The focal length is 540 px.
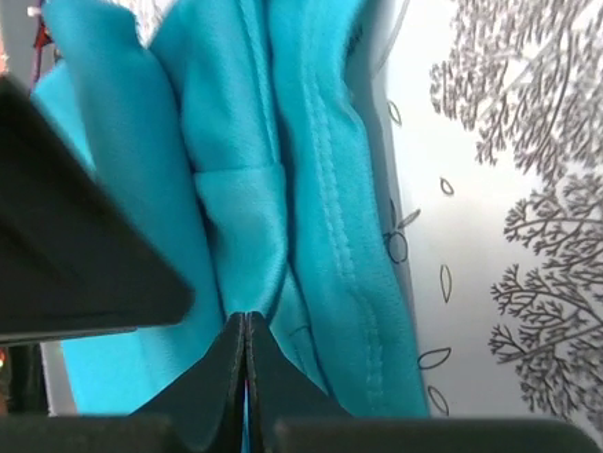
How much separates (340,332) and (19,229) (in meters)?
0.08

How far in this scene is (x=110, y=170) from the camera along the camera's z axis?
16.3 centimetres

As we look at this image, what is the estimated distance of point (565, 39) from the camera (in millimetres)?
89

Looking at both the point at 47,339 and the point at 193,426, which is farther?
the point at 47,339

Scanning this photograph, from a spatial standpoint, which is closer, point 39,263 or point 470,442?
point 470,442

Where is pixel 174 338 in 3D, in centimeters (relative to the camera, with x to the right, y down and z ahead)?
(-4.0, 3.5, 16.6)

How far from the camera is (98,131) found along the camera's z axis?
16.4cm

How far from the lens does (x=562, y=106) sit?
0.09 m

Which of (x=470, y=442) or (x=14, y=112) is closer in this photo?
(x=470, y=442)

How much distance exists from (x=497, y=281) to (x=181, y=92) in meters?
0.13

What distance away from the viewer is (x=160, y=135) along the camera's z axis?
6.76 inches

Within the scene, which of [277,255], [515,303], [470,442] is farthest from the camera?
[277,255]

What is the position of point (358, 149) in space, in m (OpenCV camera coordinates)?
(0.012, -0.017, 0.122)

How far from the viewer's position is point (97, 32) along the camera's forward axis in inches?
6.71

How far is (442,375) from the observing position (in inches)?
4.55

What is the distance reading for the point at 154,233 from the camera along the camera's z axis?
163 millimetres

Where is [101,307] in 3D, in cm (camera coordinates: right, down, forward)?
(-5.3, 2.1, 13.8)

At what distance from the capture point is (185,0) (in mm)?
181

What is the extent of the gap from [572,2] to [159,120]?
0.400 ft

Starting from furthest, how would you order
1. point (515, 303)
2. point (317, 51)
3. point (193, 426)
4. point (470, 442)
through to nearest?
point (317, 51) → point (515, 303) → point (193, 426) → point (470, 442)

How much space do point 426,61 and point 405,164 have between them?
21mm

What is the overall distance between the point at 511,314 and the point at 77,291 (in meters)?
0.10

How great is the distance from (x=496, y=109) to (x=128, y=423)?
0.09 meters
